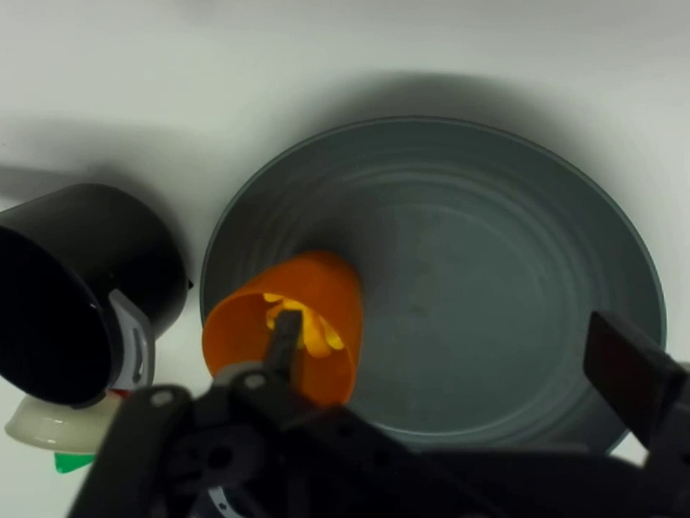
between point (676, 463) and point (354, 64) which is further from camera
Point (354, 64) is deeper.
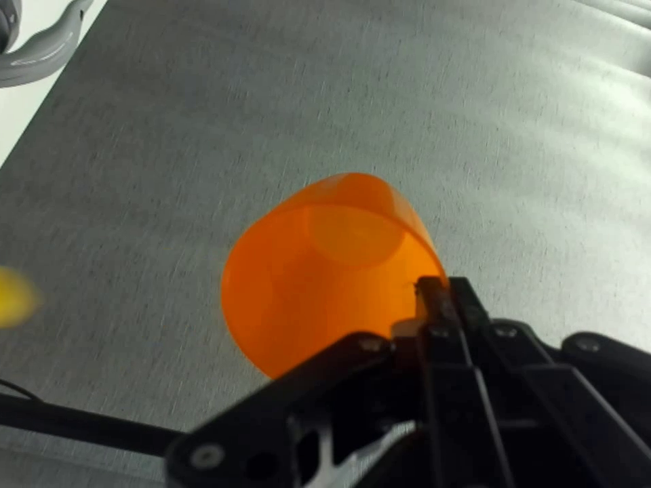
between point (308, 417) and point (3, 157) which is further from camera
Point (3, 157) is deeper.
